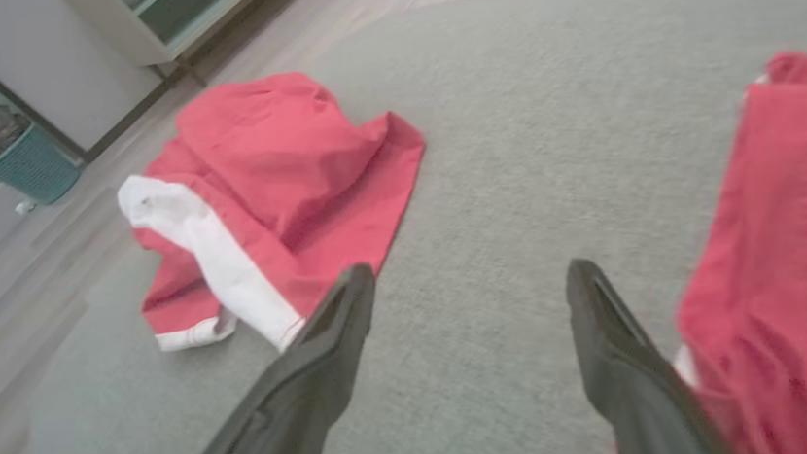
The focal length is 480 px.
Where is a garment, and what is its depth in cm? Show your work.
Position in the image: (265, 201)
Edges: (198, 345), (314, 82)
Size in the image = √((314 − 198)² + (345 − 82)²) = 287 px
Actual size ≈ 16.1 cm
Depth = focal length × actual size ÷ size in the image = 480 × 16.1 ÷ 287 = 26.9 cm
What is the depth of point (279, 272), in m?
0.232
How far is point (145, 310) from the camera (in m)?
0.268
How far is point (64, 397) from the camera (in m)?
0.314
